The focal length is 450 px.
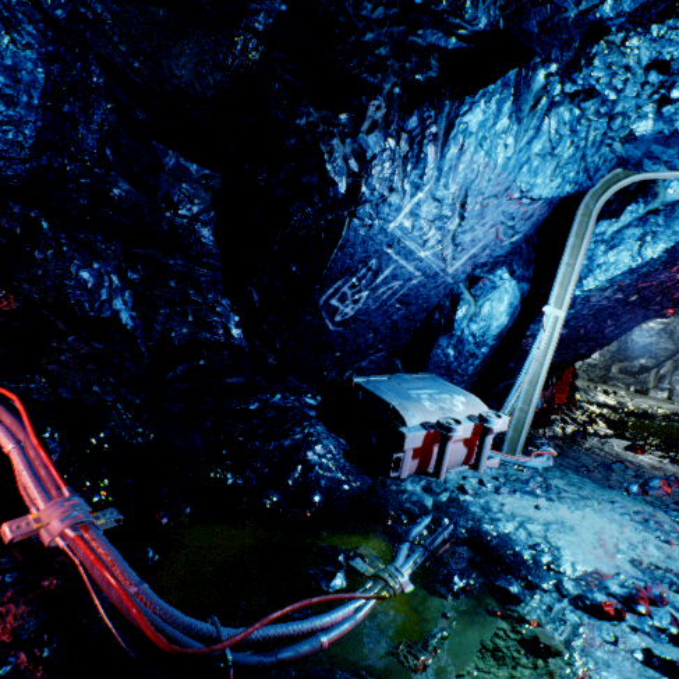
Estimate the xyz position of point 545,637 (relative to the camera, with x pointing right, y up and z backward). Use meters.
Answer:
(1.16, -1.67, -2.54)

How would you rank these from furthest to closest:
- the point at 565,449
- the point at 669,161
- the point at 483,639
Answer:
1. the point at 565,449
2. the point at 669,161
3. the point at 483,639

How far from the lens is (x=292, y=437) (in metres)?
4.21

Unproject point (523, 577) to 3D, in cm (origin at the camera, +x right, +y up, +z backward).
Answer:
(131, -168, -318)

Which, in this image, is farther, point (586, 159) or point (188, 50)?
point (586, 159)

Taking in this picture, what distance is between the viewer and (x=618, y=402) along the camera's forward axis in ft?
47.7

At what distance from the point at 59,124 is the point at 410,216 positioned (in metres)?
3.24

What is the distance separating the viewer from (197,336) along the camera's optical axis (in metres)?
5.11

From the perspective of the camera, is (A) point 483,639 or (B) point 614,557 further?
(B) point 614,557

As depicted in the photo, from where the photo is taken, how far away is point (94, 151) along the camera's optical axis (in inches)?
157

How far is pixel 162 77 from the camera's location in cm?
353

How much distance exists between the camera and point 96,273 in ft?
13.9

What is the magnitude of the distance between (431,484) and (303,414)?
57.4 inches

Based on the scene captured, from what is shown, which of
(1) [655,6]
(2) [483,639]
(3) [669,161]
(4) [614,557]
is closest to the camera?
(2) [483,639]

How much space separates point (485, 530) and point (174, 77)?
14.8 feet

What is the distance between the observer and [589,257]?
17.5ft

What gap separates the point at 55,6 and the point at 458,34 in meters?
3.19

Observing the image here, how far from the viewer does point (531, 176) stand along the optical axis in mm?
4702

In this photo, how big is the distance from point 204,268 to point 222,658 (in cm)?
378

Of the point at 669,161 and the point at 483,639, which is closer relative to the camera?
the point at 483,639

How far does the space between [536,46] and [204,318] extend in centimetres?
423

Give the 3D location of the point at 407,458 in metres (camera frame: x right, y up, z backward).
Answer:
(0.68, -1.15, -4.42)

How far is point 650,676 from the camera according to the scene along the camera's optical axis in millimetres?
2440
